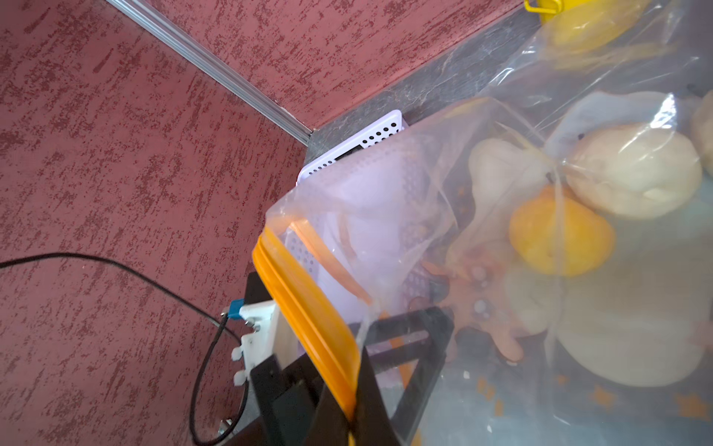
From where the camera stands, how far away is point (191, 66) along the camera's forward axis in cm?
58.9

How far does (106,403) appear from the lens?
0.423m

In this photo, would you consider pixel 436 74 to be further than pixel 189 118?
No

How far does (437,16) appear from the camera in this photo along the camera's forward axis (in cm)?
44.9

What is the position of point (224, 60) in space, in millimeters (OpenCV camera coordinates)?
(-315, -363, 614)

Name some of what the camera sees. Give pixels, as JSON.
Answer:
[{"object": "orange zip strip", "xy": [308, 308]}]

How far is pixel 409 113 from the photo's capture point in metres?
0.481

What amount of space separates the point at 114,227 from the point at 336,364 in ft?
1.913

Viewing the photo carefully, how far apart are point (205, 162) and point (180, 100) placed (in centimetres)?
13.6

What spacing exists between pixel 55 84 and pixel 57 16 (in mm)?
118

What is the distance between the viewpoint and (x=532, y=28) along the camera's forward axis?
362 mm

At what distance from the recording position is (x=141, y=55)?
0.521 m

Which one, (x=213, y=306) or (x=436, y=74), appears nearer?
(x=436, y=74)

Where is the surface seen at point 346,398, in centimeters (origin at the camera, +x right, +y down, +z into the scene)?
(-0.2, 4.6, 6.9)

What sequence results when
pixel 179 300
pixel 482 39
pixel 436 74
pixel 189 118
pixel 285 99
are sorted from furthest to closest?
pixel 285 99 → pixel 189 118 → pixel 179 300 → pixel 436 74 → pixel 482 39

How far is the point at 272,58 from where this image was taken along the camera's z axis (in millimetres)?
582

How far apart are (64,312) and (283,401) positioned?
0.529 metres

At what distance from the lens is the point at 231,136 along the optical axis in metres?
0.640
